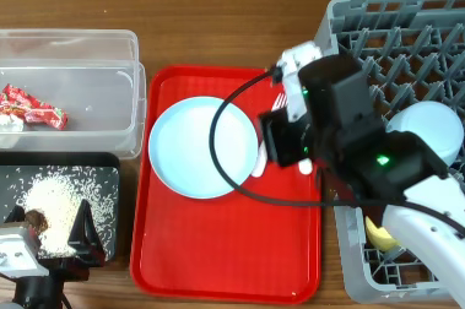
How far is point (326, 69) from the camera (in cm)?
54.9
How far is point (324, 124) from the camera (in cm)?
56.4
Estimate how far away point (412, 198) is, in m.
0.487
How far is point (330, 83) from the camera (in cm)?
52.2
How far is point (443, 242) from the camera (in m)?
0.464
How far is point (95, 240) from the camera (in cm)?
73.5
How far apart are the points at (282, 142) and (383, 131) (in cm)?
14.0
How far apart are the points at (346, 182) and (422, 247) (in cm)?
8.8
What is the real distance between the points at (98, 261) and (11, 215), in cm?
13.6
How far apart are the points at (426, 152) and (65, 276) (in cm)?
45.6
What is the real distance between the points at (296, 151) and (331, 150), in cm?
9.9
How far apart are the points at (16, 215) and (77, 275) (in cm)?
12.8
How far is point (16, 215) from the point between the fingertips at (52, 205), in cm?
5.0
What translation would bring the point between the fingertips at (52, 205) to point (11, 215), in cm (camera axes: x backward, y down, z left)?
0.9, 1.3, 5.1
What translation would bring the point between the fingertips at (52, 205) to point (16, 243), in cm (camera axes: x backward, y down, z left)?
-0.5, 5.2, 5.0
